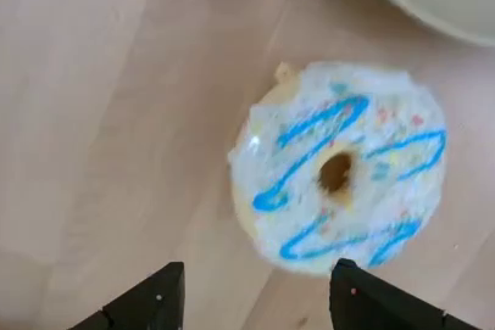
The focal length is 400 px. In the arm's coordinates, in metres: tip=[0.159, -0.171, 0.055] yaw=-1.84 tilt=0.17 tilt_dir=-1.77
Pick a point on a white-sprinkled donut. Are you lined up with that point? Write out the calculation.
White-sprinkled donut: pixel (339, 158)
Going straight down, the gripper lands at: (206, 205)
Offset right in the picture ≈ 0.045 m
Offset up in the picture ≈ 0.024 m
Picture right, in the arm's axes = (cos(yaw), sin(yaw)) = (cos(-1.84), sin(-1.84)) = (-0.266, -0.964)
Picture up, in the arm's axes = (-sin(yaw), cos(yaw)) = (0.964, -0.266)
Move = offset right * picture right + offset up * picture up = 0.045 * (-0.266, -0.964) + 0.024 * (0.964, -0.266) = (0.011, -0.050) m
Target = tip + move = (0.159, -0.171) + (0.011, -0.050) = (0.170, -0.221) m
Distance to move = sqrt(0.011^2 + (-0.050)^2) = 0.051 m
Lined up (within 0.02 m)? 0.051 >= 0.02, so no
